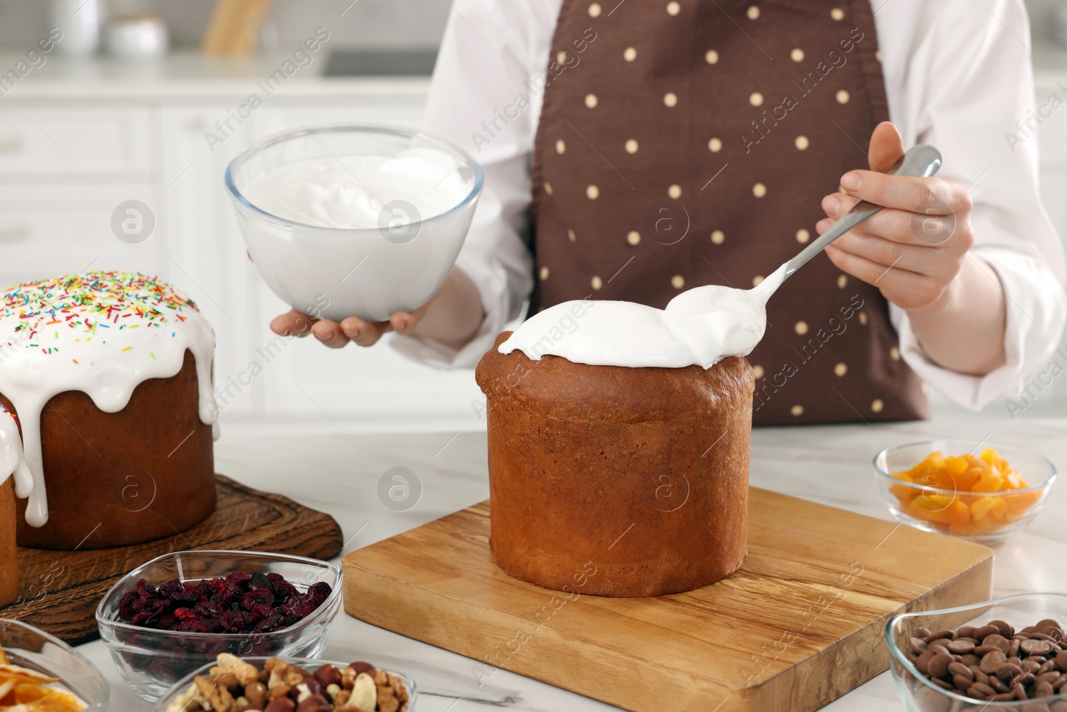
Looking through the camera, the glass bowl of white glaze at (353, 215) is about 1.002 m away.
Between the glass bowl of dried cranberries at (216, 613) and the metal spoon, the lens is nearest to the glass bowl of dried cranberries.
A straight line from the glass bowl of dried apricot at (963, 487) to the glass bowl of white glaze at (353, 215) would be 0.432 m long.
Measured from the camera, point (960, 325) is 1.187 m away.
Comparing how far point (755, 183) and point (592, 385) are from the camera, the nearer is point (592, 385).
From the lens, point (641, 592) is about 0.910 m away.
